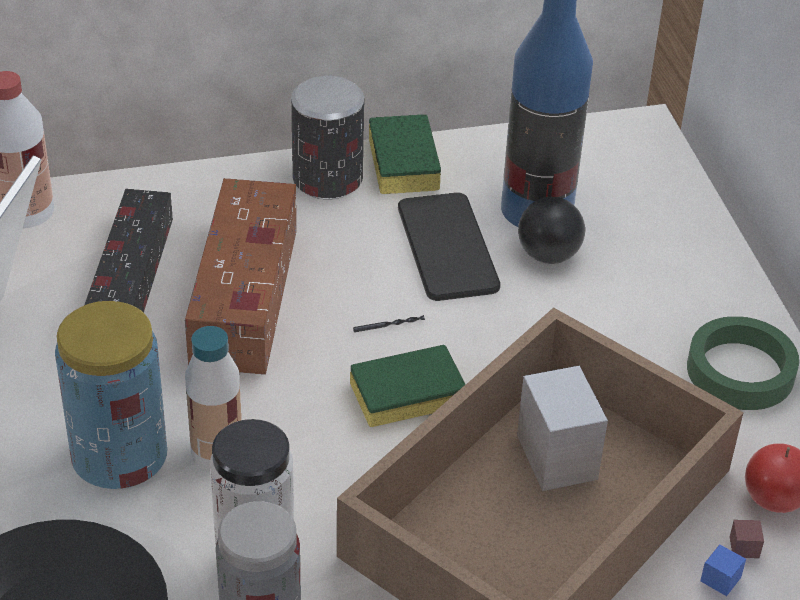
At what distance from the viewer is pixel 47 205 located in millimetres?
1701

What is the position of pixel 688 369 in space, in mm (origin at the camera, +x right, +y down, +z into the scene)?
(270, 65, 1573)

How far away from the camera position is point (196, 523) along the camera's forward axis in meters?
1.424

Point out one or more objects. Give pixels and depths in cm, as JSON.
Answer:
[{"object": "jar", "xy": [111, 394], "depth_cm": 136.5}]

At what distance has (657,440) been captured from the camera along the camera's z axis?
1.507m

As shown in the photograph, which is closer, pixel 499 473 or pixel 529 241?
pixel 499 473

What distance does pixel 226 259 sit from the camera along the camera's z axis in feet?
5.182

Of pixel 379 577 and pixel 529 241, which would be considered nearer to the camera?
pixel 379 577

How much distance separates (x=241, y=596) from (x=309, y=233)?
1.816 feet

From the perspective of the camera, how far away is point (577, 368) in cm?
146.3

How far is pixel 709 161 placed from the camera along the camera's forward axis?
1867 mm

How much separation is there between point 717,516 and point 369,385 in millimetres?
328

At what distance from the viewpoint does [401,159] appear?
1.754 metres

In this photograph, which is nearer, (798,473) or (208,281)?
(798,473)

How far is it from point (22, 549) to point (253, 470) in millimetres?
241

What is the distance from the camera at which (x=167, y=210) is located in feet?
5.522

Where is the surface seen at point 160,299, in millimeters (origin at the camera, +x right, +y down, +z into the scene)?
(-232, 0, 1628)

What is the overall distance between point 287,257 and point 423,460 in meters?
0.313
